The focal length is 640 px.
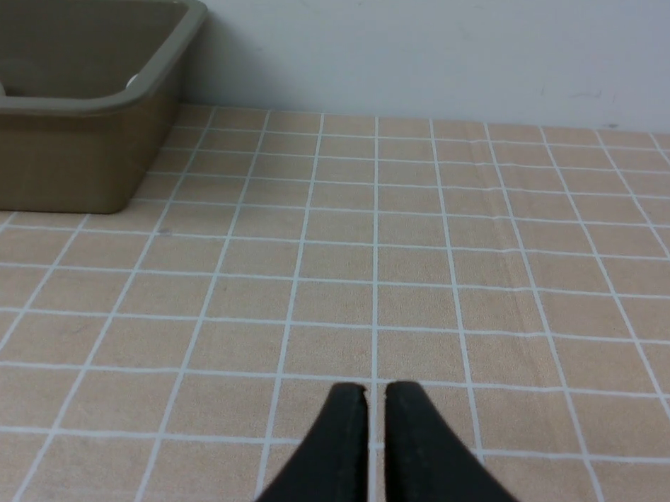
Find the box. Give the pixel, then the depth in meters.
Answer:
(30, 153), 0.400 meters

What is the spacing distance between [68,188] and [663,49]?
457mm

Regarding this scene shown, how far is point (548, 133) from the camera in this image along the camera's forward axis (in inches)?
21.47

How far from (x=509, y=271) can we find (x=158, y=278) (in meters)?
0.21

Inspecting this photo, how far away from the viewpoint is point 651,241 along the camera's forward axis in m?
0.42

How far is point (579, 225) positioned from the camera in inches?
17.13

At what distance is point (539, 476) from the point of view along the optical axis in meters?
0.28

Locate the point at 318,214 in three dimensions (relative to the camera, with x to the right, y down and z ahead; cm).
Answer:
(-1.1, -2.5, 44.7)

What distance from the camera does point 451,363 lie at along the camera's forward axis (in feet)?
1.09

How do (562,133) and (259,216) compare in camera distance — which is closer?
(259,216)

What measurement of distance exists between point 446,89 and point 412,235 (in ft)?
0.61

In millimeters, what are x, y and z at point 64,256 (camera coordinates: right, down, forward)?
(-168, 3, 407)

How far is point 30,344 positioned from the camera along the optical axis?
13.59 inches

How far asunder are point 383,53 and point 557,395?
33.6 centimetres

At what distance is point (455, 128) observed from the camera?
55.6 cm

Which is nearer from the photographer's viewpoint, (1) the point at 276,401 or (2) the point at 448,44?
(1) the point at 276,401

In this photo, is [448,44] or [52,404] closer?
[52,404]

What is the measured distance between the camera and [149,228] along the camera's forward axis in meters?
0.43
